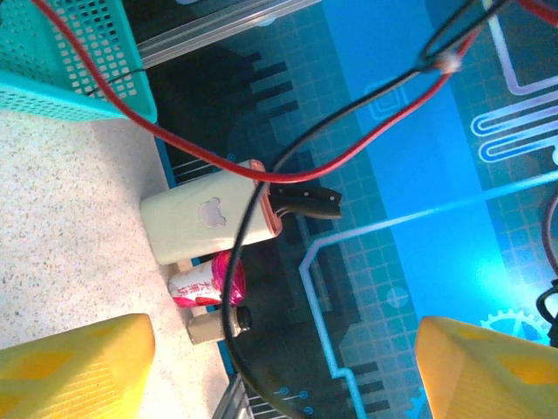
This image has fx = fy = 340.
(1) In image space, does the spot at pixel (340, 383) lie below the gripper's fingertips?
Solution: Yes
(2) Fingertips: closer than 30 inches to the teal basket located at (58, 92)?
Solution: Yes
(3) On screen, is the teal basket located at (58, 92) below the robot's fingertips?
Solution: No
